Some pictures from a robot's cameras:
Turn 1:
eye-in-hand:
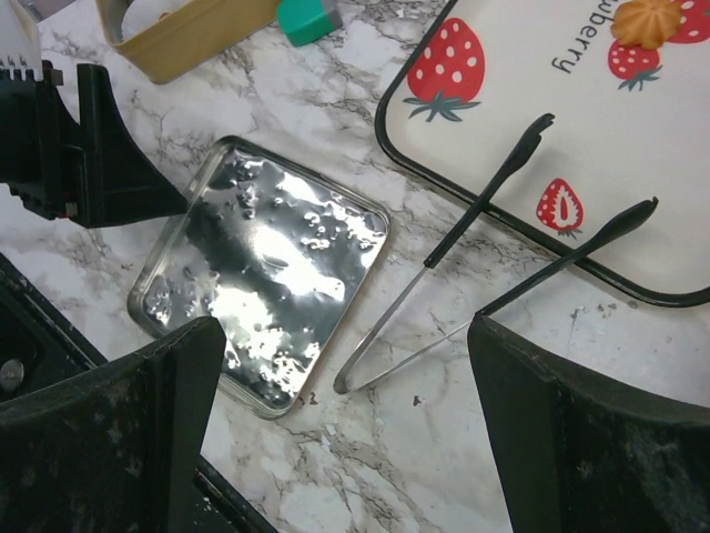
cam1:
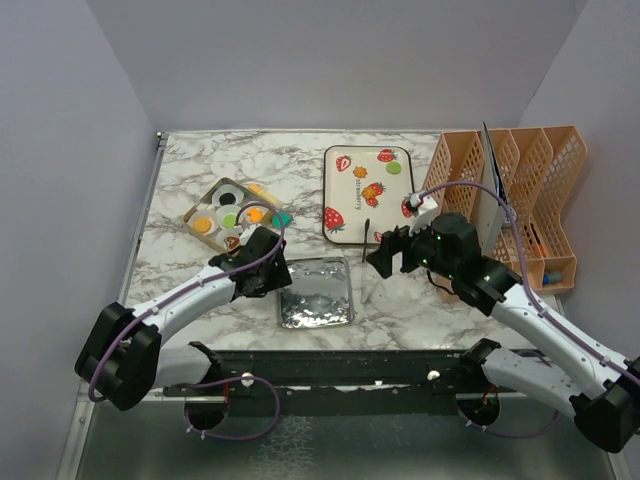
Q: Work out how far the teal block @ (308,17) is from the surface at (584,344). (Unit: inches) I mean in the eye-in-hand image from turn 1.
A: 13.4
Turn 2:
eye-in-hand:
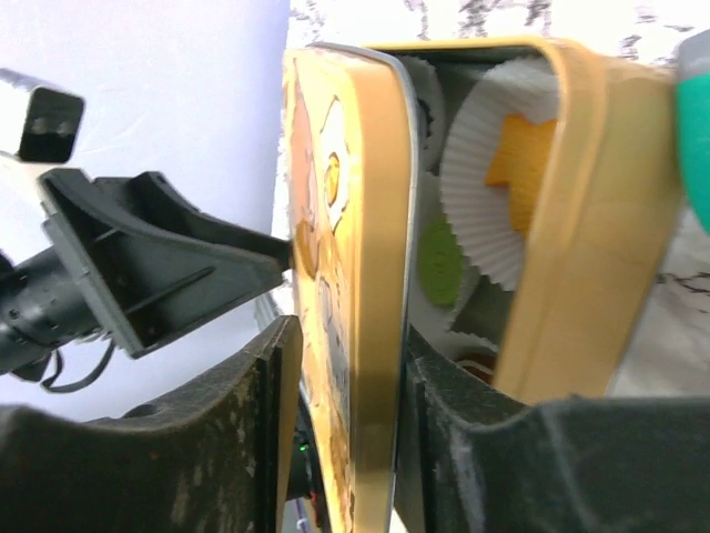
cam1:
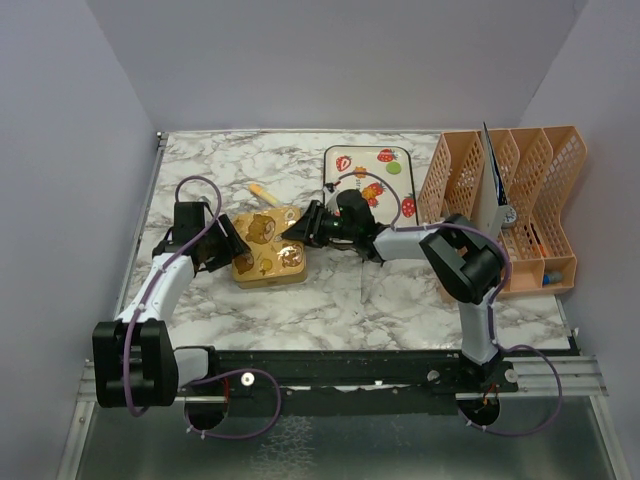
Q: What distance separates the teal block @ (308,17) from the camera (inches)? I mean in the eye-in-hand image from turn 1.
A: 14.6
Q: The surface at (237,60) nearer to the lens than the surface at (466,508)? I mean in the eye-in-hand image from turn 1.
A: no
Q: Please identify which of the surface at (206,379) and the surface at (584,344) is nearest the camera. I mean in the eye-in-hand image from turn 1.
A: surface at (206,379)
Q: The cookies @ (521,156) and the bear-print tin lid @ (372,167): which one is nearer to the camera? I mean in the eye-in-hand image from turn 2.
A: bear-print tin lid
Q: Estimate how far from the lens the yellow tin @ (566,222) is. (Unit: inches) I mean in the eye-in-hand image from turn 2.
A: 4.0
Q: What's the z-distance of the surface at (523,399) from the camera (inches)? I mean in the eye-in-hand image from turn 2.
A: 5.0
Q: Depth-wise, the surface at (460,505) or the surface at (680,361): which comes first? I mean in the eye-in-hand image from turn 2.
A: surface at (460,505)
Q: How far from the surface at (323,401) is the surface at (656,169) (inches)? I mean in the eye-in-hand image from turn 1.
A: 11.2
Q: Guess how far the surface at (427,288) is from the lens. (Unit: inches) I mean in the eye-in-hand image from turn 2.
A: 9.0
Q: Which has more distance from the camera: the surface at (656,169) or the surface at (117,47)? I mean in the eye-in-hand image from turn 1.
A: surface at (117,47)
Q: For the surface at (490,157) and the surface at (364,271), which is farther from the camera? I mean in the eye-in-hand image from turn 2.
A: surface at (490,157)
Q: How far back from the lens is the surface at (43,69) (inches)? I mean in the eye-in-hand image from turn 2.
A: 17.3
